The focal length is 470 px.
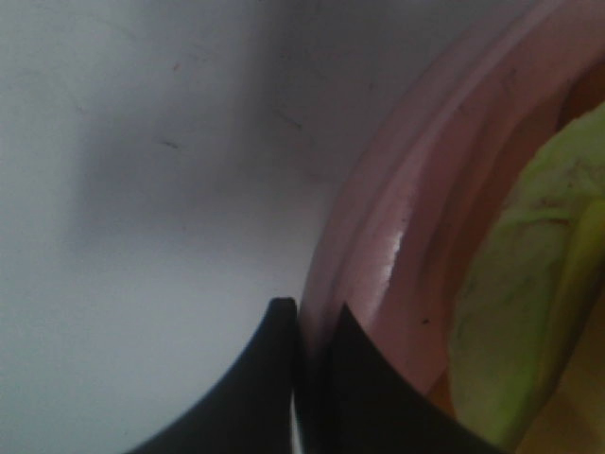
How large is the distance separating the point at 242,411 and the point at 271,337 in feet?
0.081

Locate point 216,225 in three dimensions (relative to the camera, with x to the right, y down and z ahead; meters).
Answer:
(-0.033, 0.007, 0.178)

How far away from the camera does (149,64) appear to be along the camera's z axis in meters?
0.150

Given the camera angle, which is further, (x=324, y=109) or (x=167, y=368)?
(x=167, y=368)

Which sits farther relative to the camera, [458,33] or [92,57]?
[458,33]

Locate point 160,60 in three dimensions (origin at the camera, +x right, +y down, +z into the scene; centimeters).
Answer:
(-4.5, -4.7, 15.0)

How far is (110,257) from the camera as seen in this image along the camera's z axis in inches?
6.71

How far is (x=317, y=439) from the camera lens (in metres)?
0.095

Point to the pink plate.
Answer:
(378, 236)

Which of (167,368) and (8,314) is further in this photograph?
(167,368)

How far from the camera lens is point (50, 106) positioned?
146mm

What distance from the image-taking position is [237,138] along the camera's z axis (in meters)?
0.168

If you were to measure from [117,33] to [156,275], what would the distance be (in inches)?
3.38

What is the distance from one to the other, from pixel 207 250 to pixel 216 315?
0.100ft

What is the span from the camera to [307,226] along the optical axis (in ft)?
0.626

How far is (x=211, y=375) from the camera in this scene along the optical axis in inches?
8.07

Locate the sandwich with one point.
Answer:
[514,284]

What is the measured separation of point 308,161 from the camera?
0.179 meters

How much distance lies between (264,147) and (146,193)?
44mm
